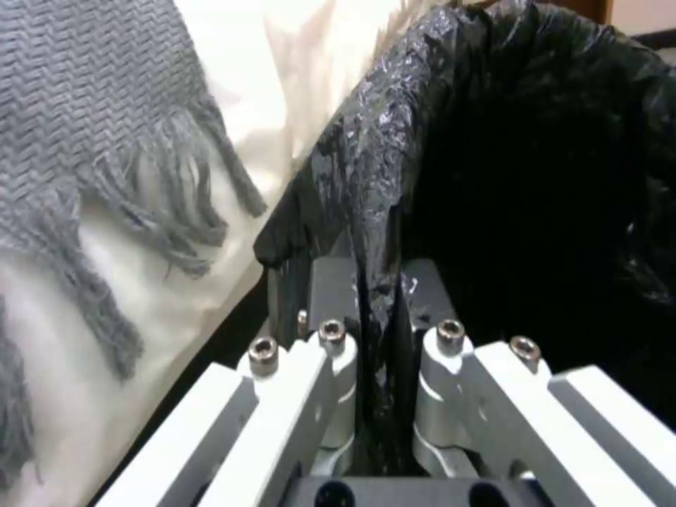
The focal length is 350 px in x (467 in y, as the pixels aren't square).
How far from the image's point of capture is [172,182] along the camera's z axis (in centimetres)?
25.4

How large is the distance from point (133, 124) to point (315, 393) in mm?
229

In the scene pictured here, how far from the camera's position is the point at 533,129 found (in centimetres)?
17.2

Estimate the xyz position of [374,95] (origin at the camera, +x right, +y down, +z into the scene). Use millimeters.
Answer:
(14, -43, 126)

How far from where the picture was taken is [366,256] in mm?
104

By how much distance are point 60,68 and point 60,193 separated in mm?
58

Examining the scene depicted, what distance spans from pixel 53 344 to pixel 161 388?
0.086 metres

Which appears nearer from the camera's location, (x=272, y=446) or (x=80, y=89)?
(x=272, y=446)

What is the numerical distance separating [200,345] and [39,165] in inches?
6.39

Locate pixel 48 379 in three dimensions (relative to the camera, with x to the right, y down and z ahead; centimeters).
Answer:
(-16.0, 5.3, 18.9)

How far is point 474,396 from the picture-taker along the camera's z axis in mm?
75

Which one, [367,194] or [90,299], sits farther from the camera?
[90,299]

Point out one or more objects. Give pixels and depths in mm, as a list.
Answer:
- grey fringed blanket [105,141]: 221 mm

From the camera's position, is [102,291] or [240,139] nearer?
[102,291]

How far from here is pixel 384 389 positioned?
0.100 metres

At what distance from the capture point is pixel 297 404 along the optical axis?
6.8 cm

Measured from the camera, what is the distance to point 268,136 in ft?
1.103

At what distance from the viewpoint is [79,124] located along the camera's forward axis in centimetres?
21.0
